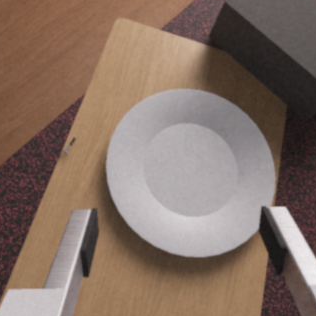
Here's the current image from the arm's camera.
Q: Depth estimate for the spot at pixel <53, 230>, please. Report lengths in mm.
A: 436 mm
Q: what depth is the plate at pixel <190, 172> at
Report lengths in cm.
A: 48.2 cm
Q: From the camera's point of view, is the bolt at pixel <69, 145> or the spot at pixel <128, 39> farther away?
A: the spot at pixel <128, 39>
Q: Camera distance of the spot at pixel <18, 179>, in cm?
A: 44.8 cm
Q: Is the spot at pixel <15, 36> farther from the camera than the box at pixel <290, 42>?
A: yes
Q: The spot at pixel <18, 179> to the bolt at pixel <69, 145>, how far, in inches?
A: 3.0 in
